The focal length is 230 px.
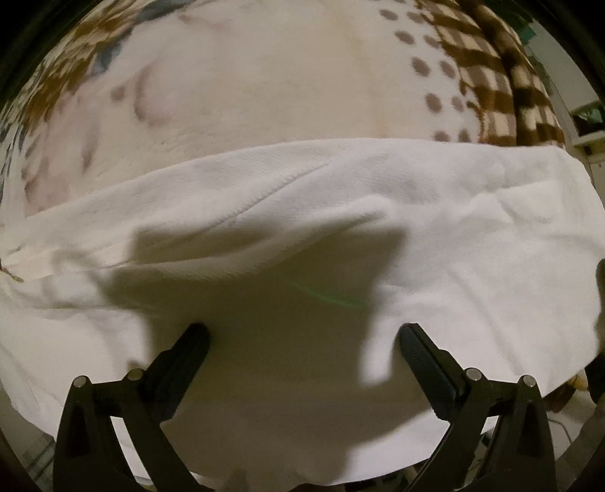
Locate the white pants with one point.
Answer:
(340, 226)

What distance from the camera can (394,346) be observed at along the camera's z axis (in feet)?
0.335

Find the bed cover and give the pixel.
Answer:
(264, 94)

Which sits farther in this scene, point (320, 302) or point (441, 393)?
point (320, 302)

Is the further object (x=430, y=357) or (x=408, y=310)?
(x=408, y=310)

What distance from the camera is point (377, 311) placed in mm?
101

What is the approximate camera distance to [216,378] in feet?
0.296

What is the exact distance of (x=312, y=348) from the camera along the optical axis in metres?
0.097

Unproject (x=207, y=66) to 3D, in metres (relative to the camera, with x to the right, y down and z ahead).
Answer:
(-0.041, -0.081, 0.068)

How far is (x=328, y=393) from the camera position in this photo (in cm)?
9.6

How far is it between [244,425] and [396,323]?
9.5 cm

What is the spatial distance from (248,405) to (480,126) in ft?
0.733

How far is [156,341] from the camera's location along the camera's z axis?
0.084 m

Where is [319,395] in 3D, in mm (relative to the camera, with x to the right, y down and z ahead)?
(8, 69, 96)

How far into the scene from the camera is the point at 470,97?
0.101 meters

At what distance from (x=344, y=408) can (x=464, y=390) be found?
0.222 feet

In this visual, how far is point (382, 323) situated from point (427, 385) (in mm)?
38

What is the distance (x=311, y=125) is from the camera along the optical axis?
0.289ft
